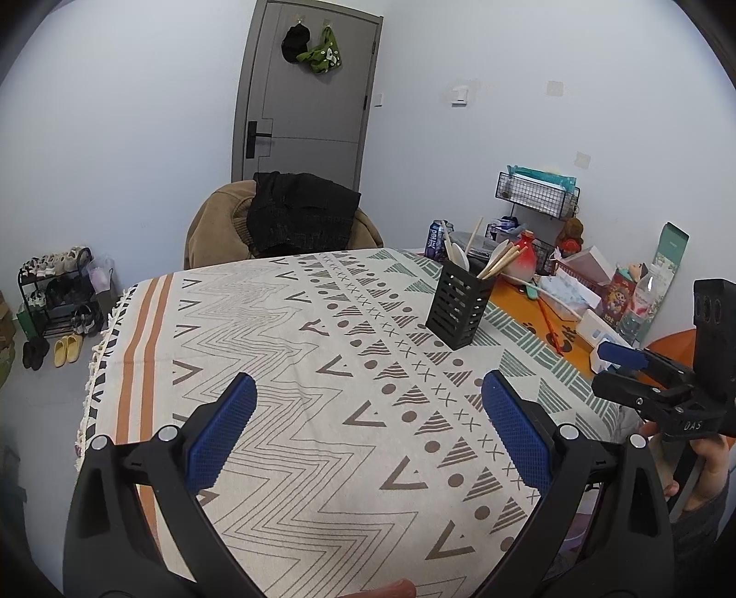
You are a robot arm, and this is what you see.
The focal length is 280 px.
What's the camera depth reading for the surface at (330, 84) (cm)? 145 cm.
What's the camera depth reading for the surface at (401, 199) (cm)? 156 cm.
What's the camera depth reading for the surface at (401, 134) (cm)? 145 cm.
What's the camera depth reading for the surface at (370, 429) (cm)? 28 cm.
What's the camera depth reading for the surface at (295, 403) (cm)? 30 cm.
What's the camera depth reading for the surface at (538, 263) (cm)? 78 cm.
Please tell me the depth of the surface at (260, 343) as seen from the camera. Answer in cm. 37 cm.
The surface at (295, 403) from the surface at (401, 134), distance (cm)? 159 cm.
